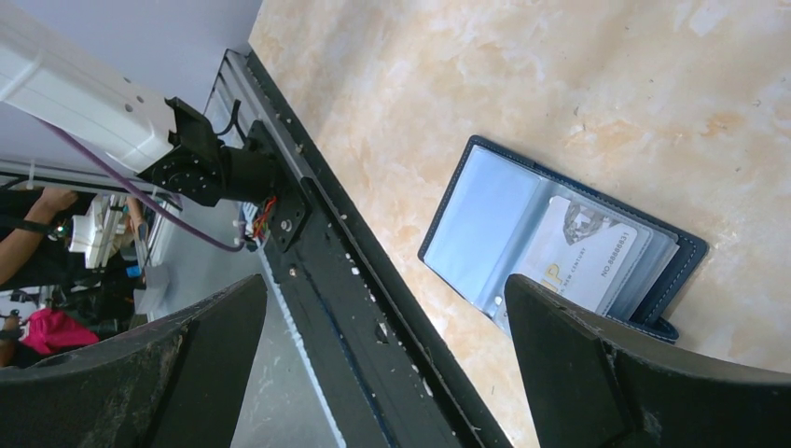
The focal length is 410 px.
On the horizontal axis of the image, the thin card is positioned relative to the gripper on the right.
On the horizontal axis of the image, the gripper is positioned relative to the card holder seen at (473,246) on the left.
